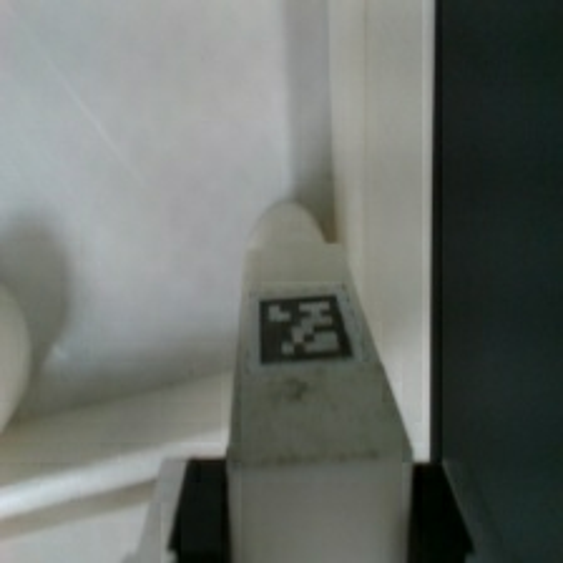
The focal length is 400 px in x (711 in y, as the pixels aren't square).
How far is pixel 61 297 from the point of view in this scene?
0.499 feet

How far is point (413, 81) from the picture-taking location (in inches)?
4.74

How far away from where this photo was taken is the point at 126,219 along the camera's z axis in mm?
149

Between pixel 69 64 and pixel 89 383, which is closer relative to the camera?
pixel 69 64

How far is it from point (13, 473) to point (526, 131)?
0.666 ft

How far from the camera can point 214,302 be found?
0.16m

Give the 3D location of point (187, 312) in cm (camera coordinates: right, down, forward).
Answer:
(-3.9, 0.8, 15.7)

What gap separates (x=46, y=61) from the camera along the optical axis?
0.451 feet

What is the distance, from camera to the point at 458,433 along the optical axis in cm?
17.6

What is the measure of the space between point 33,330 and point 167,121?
0.230 feet

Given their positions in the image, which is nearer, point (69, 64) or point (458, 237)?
point (69, 64)

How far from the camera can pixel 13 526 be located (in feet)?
0.46

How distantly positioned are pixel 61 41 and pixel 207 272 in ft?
0.22

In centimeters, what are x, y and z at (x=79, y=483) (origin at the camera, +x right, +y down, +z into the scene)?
(-7.1, 4.0, 13.8)

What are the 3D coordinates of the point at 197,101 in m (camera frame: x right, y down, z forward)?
(-0.032, -0.036, 0.143)

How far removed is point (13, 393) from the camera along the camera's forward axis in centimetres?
14.7

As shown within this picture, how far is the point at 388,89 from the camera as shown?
0.12 m

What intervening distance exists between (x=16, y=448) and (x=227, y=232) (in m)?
0.09

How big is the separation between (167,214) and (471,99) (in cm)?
11.7

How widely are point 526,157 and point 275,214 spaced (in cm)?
10.0
